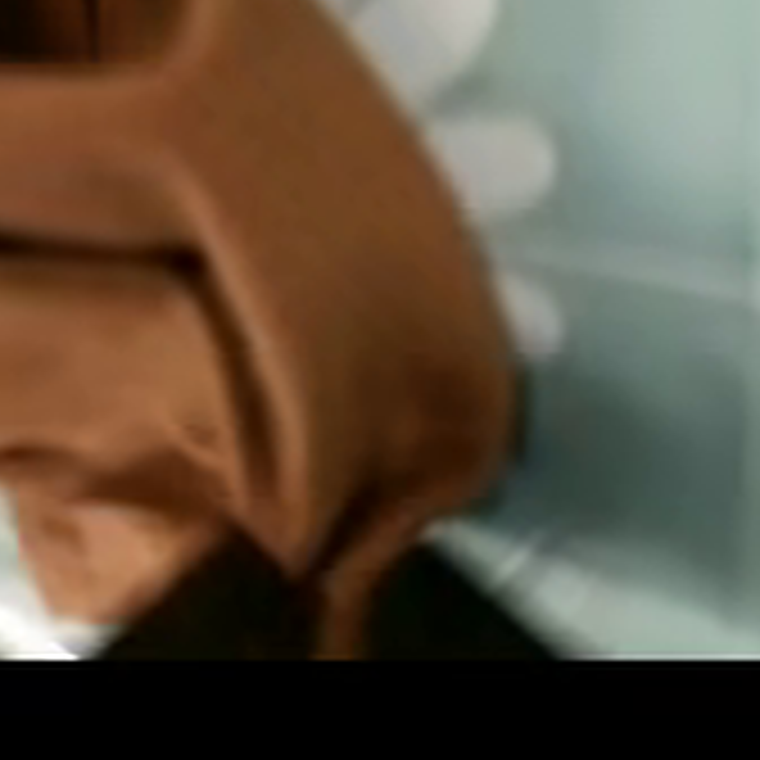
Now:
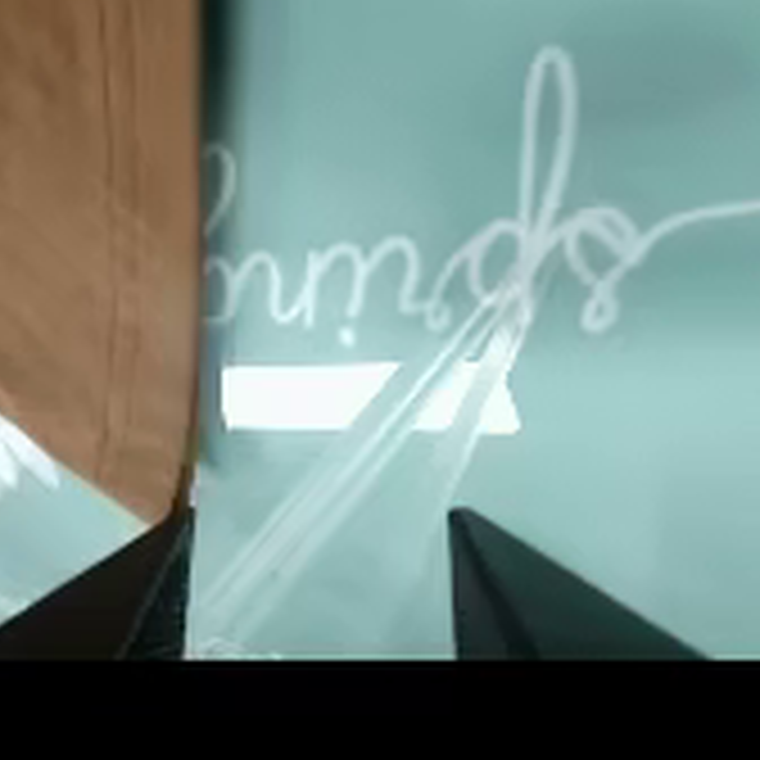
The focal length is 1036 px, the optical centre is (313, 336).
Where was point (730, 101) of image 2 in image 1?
out of view
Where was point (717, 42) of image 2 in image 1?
out of view
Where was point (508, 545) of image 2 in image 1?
on the gripper
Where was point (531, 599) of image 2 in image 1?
on the gripper
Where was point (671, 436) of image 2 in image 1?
out of view
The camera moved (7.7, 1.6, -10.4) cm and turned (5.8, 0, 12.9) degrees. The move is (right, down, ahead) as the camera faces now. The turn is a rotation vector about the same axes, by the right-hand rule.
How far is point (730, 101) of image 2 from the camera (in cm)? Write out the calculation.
Match in image 1: out of view, so can't triangulate
Estimated depth ~ 14.3 cm
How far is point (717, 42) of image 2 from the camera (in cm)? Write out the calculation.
Match in image 1: out of view, so can't triangulate
Estimated depth ~ 13.9 cm
